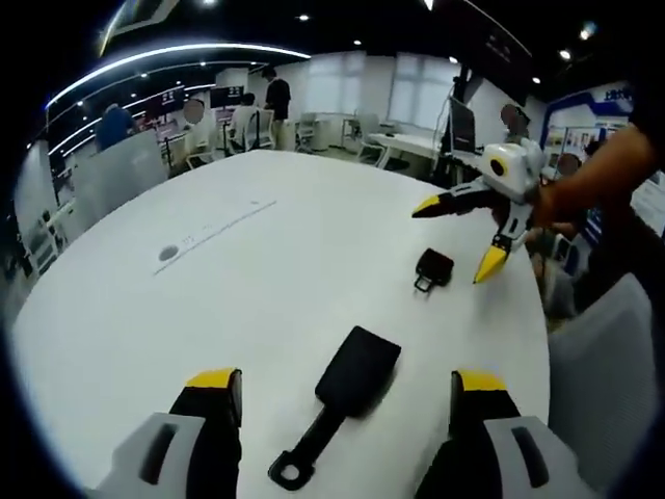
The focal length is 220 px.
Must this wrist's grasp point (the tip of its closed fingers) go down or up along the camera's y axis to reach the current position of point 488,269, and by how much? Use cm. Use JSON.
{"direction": "up", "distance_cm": 5.4}

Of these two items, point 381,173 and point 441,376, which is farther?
point 381,173

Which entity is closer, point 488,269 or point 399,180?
point 488,269

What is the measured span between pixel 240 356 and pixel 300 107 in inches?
213.83

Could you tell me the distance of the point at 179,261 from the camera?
0.282 metres

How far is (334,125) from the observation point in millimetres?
3674

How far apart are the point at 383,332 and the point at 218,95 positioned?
3960 mm

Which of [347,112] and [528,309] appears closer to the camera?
[528,309]

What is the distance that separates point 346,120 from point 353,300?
433.7 cm

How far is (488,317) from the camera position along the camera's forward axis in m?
0.247

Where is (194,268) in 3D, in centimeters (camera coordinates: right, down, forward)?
(-22.0, 0.5, 27.3)

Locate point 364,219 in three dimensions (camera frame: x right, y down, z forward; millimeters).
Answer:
(41, -87, 413)

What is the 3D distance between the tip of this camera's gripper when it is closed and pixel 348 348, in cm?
6.5

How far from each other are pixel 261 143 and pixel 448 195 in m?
2.941

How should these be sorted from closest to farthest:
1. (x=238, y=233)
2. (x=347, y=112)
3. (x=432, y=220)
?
(x=238, y=233)
(x=432, y=220)
(x=347, y=112)

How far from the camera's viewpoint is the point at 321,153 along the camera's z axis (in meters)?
3.674

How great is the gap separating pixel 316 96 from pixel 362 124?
122.80 inches

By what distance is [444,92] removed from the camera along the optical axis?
2684 millimetres

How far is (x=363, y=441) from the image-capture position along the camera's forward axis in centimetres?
13.8

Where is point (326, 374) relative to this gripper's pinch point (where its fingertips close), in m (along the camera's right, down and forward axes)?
(-0.017, 0.030, 0.047)

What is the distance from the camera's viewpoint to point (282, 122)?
2886 mm

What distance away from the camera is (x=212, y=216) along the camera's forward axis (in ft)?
1.282

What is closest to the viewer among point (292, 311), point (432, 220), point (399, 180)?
point (292, 311)

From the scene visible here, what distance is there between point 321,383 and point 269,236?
258 millimetres

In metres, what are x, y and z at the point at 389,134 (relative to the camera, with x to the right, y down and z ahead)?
(0.482, -1.365, 1.968)

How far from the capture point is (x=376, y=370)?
0.165m

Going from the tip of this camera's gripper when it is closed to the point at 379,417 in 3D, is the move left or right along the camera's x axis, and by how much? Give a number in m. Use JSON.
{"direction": "right", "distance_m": 0.028}
